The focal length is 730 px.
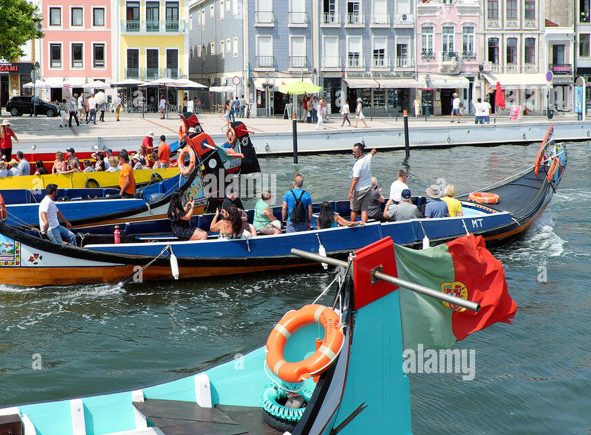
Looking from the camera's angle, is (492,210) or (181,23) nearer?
(492,210)

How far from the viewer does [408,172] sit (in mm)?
28316

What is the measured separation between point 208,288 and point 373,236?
3.25 meters

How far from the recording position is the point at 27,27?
33.1 metres

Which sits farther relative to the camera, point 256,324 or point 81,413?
point 256,324

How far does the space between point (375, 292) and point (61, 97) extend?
46654mm

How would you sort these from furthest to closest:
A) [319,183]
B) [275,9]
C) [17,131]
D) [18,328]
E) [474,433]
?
[275,9] → [17,131] → [319,183] → [18,328] → [474,433]

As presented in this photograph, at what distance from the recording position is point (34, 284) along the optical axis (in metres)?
12.1

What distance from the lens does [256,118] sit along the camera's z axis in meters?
44.6

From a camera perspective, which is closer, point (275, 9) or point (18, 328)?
point (18, 328)

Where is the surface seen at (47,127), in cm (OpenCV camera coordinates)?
(-1244, -454, 3604)

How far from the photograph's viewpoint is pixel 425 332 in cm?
624

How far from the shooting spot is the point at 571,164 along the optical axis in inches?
1217

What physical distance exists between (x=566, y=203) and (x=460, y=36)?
3185cm

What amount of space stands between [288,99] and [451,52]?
12.4m

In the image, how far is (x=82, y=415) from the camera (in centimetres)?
593

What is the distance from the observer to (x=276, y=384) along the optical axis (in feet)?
20.0

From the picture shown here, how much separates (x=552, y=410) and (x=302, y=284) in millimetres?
5550

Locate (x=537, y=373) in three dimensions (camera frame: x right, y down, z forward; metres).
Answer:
(3.03, 1.97, 9.48)

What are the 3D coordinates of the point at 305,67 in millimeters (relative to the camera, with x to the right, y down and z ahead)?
(629, -9622, 47385)

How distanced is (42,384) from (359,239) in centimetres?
671

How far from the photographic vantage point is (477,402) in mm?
8610

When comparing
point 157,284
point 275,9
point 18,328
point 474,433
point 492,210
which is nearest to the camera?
point 474,433
